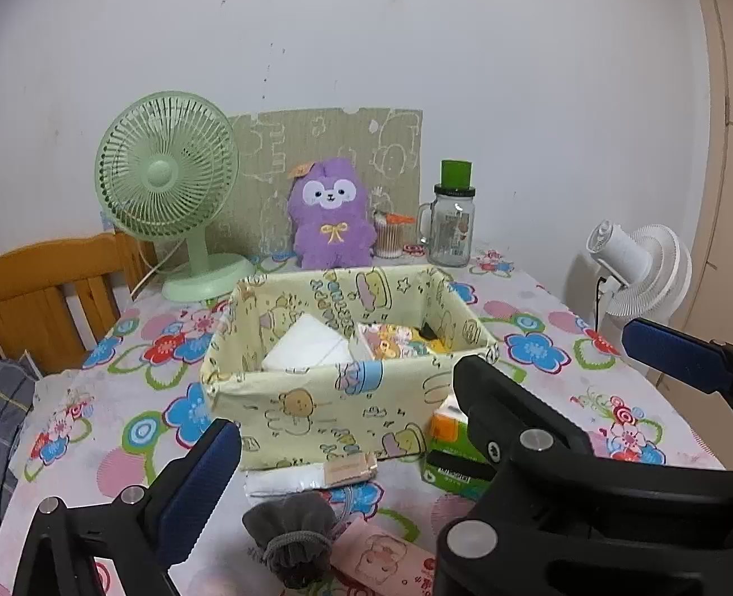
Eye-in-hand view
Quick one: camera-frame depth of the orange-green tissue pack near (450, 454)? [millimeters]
206
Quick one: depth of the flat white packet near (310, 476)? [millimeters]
210
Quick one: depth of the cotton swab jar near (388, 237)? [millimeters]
629
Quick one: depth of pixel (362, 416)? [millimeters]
217
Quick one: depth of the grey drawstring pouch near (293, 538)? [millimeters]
154
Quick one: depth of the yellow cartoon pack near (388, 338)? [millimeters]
277
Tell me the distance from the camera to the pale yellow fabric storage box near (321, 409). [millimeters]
205
